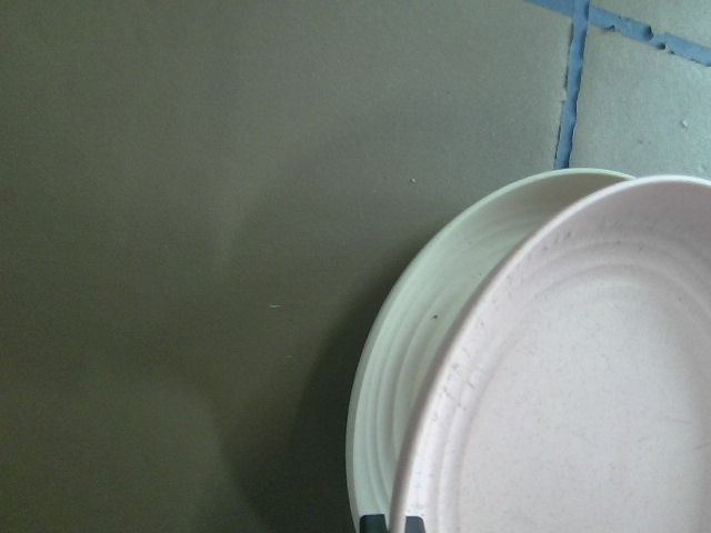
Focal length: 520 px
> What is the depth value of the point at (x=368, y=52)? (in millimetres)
230 mm.
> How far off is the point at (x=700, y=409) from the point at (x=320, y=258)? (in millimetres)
172 mm.
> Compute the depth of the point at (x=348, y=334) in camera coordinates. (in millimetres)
232 mm.
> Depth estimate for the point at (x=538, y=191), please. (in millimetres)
244 mm.
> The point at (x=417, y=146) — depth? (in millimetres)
240 mm.
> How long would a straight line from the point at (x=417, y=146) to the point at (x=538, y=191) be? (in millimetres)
61 mm.
